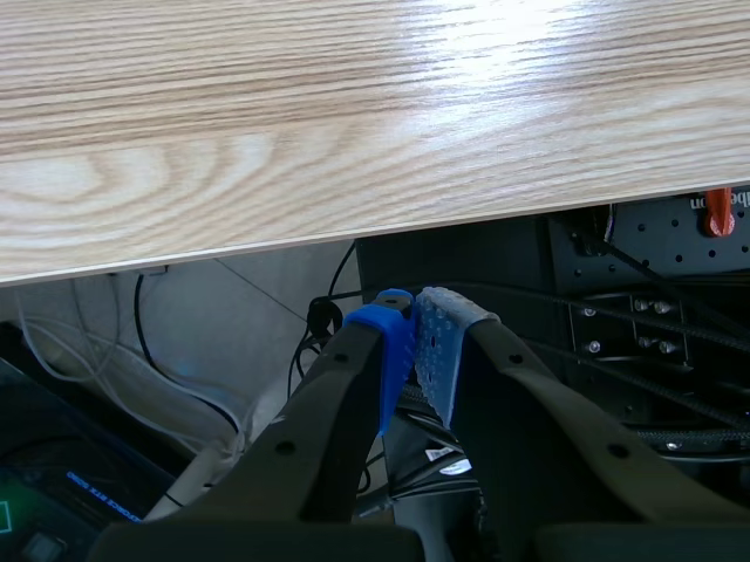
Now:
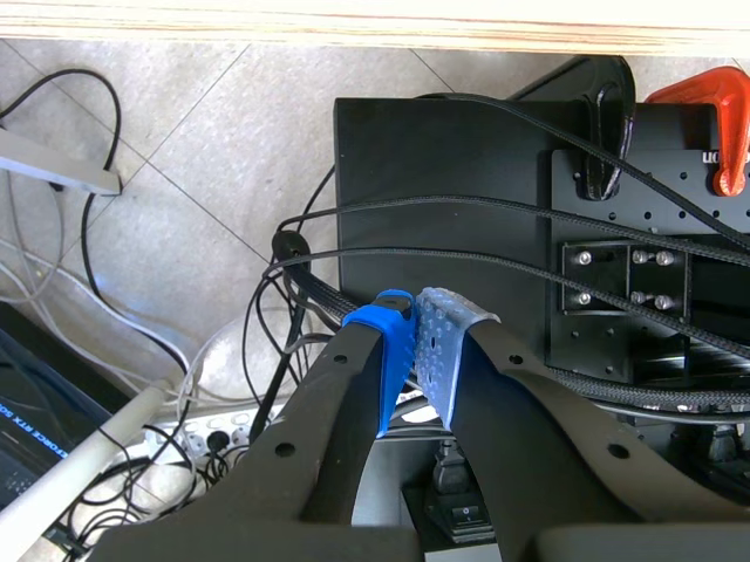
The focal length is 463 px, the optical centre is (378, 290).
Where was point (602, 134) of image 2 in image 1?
hidden
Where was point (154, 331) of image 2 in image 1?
[205, 395]
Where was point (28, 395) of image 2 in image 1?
[100, 466]
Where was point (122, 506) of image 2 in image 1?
out of view
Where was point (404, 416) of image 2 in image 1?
[441, 470]
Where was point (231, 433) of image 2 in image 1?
hidden
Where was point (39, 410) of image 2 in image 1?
[111, 482]
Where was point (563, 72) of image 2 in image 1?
hidden
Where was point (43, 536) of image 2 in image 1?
out of view
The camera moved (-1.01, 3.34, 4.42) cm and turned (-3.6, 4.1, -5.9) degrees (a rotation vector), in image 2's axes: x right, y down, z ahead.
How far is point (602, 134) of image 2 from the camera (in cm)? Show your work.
In image 1: hidden, so can't triangulate
Depth ~ 33.5 cm
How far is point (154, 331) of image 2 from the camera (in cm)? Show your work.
In image 1: (205, 395)
Lens distortion: small
Without the rotation = (205, 395) rotated by (3.6, -4.1, 5.9) degrees = (160, 347)
Shift in y = 347 - 331 = 16 px
Pixels from centre = 347 - 290 = 57 px
Depth = (focal length * move down - pixels from centre * move ahead) / shift = (463 * 3.34 - 57 * 4.42) / 16 = (1546.42 - 251.94) / 16 = 1294.48 / 16 = 80.9 cm
